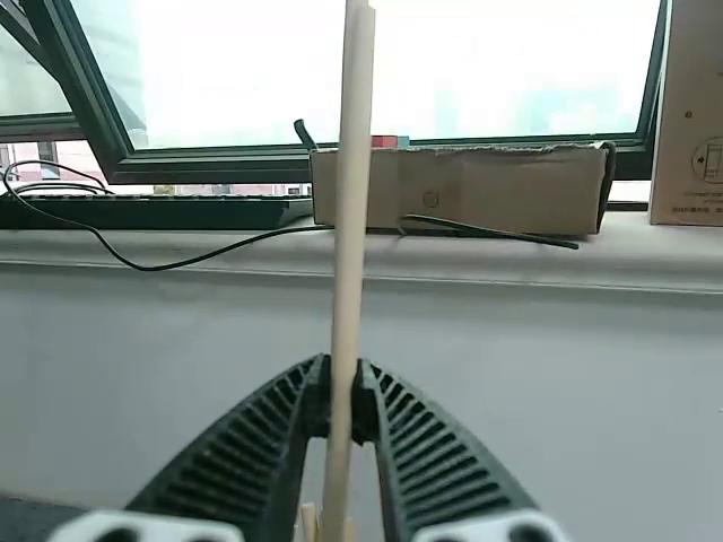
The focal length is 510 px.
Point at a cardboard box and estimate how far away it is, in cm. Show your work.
Location: (463, 192)
Edges: (490, 147), (490, 227)
Span in pixels = 227 - 147 = 80 px
Real span ≈ 4.9 cm
Depth = focal length · real span / span in pixels = 510 · 4.9 / 80 = 31.2 cm
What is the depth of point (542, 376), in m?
0.36
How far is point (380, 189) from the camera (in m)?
0.34
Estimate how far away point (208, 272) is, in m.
0.42
